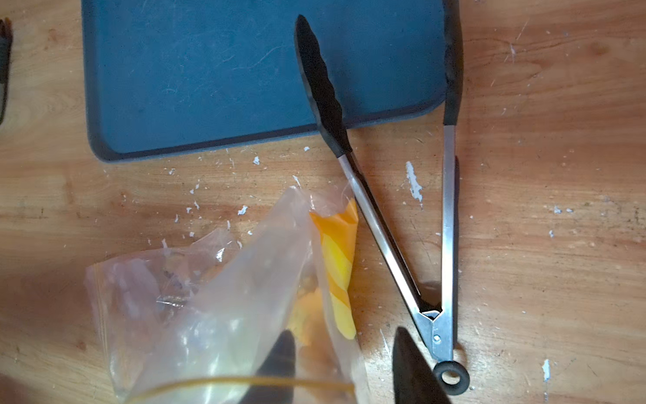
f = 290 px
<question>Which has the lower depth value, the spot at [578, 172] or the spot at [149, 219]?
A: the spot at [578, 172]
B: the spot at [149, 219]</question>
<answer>A</answer>
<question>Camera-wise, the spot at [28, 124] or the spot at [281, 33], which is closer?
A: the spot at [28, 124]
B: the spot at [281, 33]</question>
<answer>B</answer>
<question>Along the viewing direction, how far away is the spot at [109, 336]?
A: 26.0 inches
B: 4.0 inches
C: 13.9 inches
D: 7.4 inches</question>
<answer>C</answer>
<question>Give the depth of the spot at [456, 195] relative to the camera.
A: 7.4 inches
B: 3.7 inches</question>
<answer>A</answer>
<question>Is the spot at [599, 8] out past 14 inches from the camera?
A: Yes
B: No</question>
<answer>B</answer>
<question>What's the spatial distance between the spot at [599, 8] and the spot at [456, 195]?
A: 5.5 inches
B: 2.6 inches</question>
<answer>A</answer>
